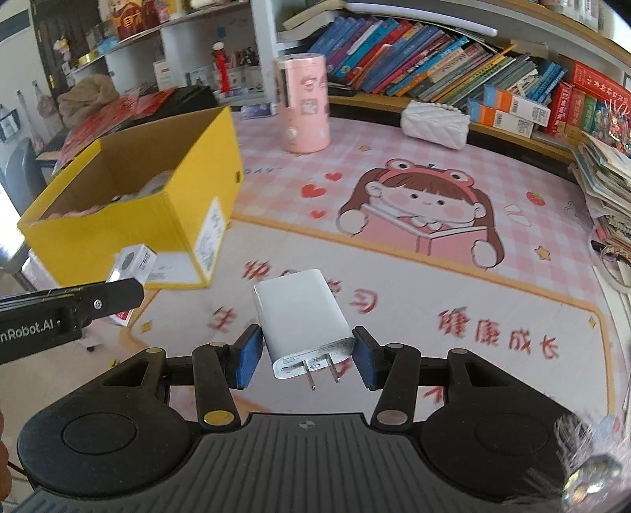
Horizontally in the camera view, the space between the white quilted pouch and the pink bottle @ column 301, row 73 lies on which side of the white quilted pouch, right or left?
left
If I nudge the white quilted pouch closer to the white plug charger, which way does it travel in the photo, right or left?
left
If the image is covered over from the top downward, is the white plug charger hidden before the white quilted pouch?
no
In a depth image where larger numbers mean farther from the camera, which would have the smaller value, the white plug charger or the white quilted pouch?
the white plug charger
